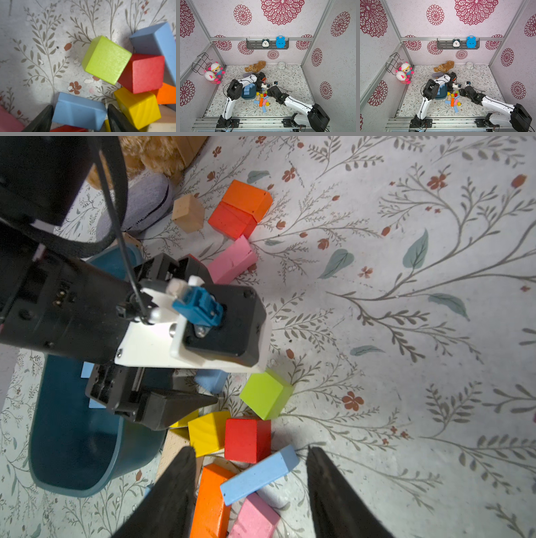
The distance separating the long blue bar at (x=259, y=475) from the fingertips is 9.1 cm.
